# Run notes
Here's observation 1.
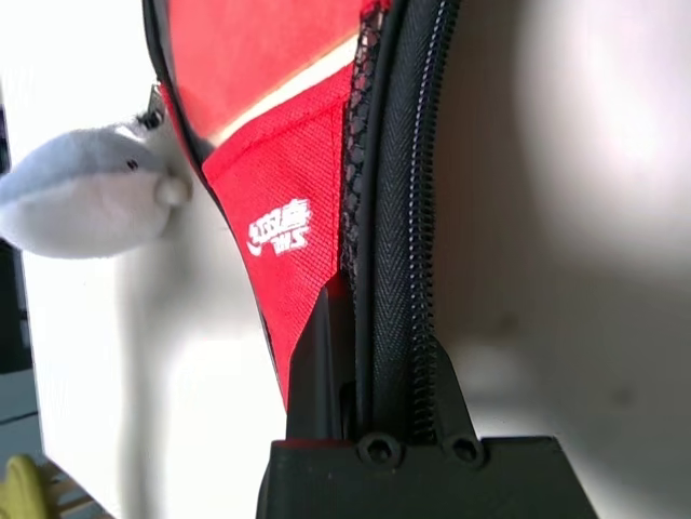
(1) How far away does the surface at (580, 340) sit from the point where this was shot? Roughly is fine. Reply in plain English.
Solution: The surface at (580, 340) sits 11 cm from the camera.
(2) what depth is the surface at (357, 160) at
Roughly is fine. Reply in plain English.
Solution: The surface at (357, 160) lies at roughly 10 cm from the camera.
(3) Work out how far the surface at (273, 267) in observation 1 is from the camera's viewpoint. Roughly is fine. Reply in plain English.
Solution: Judging by eye, the surface at (273, 267) in observation 1 is 15 cm from the camera.
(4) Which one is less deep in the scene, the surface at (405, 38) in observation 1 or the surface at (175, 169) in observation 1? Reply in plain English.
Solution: Of the surface at (405, 38) in observation 1 and the surface at (175, 169) in observation 1, the lower depth value goes to the surface at (405, 38) in observation 1.
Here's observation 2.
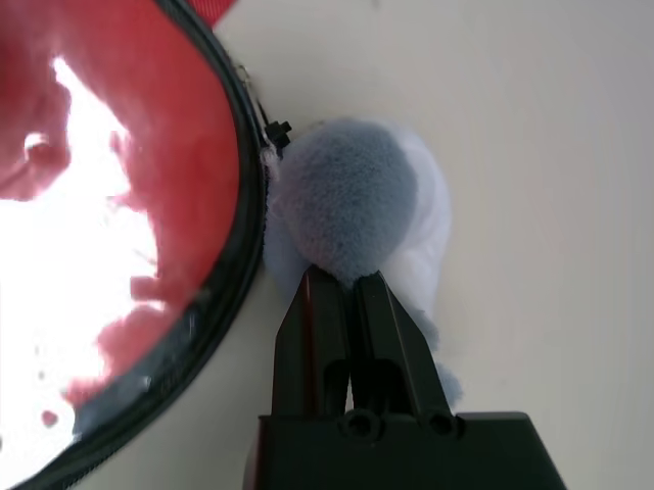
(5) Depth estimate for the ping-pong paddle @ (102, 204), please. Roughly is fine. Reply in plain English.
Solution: Measured from the camera, the ping-pong paddle @ (102, 204) is 16 cm away.
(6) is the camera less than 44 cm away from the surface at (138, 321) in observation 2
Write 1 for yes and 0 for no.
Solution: 1
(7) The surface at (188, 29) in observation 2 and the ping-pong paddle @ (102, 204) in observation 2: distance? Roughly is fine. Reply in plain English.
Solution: The surface at (188, 29) in observation 2 and the ping-pong paddle @ (102, 204) in observation 2 sit about 8 cm from each other.
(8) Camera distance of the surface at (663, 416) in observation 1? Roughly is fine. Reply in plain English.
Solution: The surface at (663, 416) in observation 1 appears at a camera distance of 10 cm.
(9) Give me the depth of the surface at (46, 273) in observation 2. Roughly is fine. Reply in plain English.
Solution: From the lens, the surface at (46, 273) in observation 2 is about 16 cm away.
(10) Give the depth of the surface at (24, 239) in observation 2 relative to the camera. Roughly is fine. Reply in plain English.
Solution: Looking through the camera, the surface at (24, 239) in observation 2 is about 16 cm away.
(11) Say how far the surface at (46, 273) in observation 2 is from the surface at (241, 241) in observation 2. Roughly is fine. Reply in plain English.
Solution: The estimated distance from the surface at (241, 241) in observation 2 to the surface at (46, 273) in observation 2 is 8 cm.
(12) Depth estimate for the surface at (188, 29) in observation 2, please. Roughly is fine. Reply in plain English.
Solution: The depth at the surface at (188, 29) in observation 2 is 16 cm.
